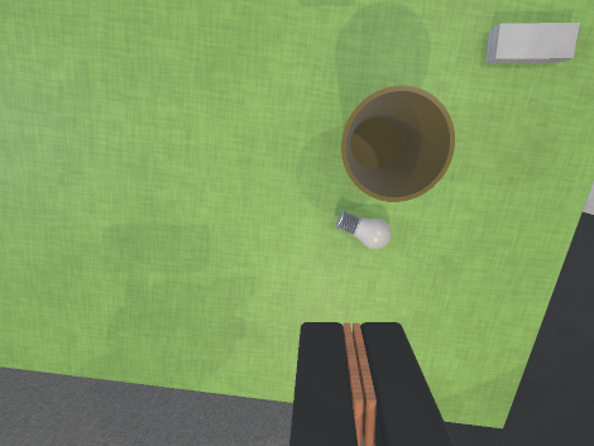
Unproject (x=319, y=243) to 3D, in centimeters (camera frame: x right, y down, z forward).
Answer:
(2.2, 2.0, 30.8)

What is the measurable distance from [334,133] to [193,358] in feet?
0.892

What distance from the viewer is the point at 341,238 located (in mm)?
305

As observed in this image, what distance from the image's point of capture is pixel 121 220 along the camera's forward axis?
315 millimetres

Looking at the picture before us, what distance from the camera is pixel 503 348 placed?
0.323 meters

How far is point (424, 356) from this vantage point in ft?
1.088

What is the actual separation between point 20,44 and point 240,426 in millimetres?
688

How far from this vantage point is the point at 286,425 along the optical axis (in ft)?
2.209

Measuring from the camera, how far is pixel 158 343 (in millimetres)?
347

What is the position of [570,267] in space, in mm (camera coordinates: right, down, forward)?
(576, 95, 654)

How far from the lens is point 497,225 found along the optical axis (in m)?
0.292

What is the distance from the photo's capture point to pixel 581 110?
0.862 feet
